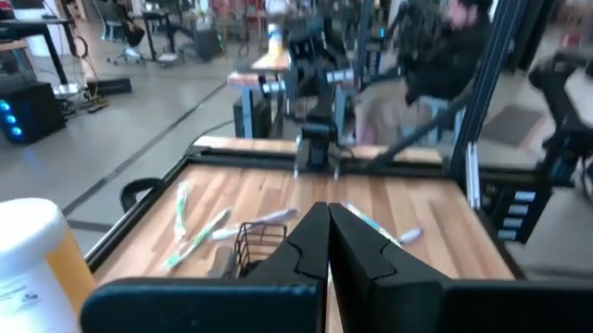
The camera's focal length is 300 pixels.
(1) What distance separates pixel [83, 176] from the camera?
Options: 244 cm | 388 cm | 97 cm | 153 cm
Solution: 244 cm
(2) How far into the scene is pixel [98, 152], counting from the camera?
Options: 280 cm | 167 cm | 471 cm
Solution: 280 cm
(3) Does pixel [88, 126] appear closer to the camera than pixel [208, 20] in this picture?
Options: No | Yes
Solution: Yes
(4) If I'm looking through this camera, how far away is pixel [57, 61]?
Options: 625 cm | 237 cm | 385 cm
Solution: 385 cm
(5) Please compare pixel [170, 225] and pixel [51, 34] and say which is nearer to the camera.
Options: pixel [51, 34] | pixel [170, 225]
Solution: pixel [170, 225]
